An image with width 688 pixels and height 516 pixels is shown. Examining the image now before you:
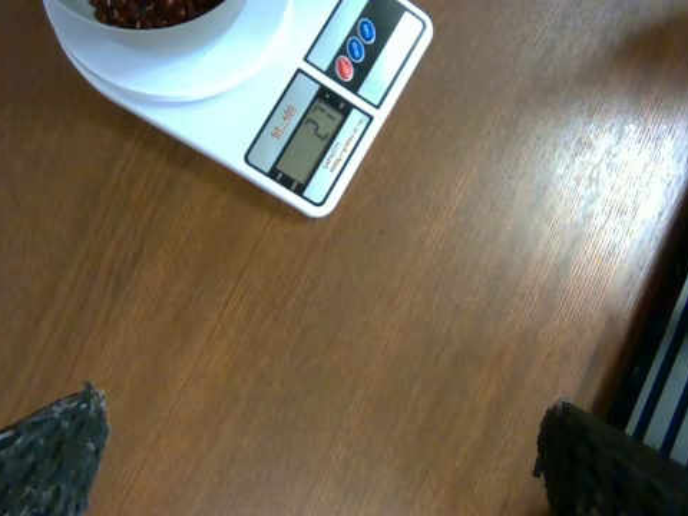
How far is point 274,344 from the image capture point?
0.293 m

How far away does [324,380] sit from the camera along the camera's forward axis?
11.63 inches

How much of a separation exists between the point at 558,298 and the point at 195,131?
258mm

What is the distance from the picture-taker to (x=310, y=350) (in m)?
0.296

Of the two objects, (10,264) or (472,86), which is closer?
(10,264)

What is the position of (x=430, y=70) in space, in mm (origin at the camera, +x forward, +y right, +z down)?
(317, 59, -127)

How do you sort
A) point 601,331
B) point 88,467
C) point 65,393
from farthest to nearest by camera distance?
point 601,331, point 65,393, point 88,467

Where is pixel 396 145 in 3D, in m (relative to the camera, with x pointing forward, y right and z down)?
(0.311, 0.034, -0.075)

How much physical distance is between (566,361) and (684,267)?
10.0 centimetres

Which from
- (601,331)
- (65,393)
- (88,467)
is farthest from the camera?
(601,331)

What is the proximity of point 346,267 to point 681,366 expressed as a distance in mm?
227

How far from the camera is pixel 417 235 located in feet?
1.012

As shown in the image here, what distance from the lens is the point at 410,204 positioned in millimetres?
309

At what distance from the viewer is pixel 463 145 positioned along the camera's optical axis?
31.6 cm

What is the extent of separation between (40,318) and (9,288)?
0.027m

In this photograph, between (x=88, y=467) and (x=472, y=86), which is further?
(x=472, y=86)

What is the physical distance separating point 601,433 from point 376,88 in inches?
10.08

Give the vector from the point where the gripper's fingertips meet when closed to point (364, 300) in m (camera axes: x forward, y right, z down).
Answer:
(0.207, 0.017, -0.007)

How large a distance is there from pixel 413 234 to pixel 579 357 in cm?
14.0

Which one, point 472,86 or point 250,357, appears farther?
point 472,86

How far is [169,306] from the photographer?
0.944 feet

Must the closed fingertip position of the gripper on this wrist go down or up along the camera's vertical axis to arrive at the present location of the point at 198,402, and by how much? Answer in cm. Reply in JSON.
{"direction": "down", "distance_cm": 5.6}

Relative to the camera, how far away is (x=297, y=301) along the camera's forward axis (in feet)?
0.974

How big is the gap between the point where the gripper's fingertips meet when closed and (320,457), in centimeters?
21.8

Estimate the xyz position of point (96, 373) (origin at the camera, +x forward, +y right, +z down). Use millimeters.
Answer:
(280, -152, 71)

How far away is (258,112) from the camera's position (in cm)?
27.9

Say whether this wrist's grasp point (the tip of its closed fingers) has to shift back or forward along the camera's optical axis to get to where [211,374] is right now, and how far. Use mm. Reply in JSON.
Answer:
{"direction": "forward", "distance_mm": 193}
